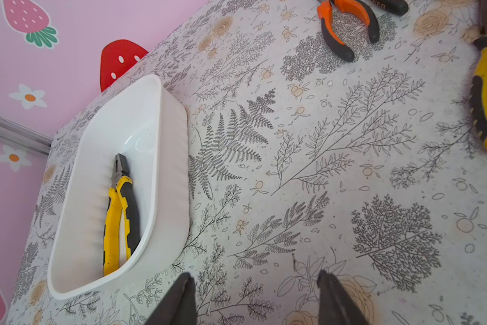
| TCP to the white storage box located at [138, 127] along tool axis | 0.309 meters |
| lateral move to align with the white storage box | left 0.196 meters |
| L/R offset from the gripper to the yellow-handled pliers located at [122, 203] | left 0.180 meters |
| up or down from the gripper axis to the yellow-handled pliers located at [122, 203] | down |
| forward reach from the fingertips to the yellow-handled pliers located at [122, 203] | 0.199 meters |
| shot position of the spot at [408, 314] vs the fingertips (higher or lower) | lower |
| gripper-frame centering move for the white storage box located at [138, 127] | left 0.196 meters and down 0.090 meters |
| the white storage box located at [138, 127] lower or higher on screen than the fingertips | higher |
